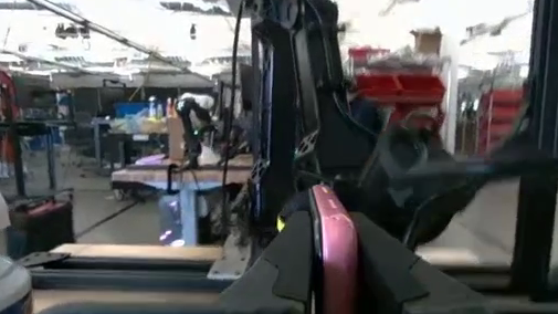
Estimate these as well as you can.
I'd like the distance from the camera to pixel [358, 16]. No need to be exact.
Roughly 469 centimetres from the viewpoint.

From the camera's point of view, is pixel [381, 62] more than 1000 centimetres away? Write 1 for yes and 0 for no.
0

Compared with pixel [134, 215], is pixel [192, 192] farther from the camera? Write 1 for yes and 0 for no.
0

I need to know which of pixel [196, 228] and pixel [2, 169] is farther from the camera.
Pixel [2, 169] is farther.

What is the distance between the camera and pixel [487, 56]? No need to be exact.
442 centimetres, roughly.

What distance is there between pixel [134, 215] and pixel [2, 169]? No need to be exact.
Around 158 centimetres, point to point.

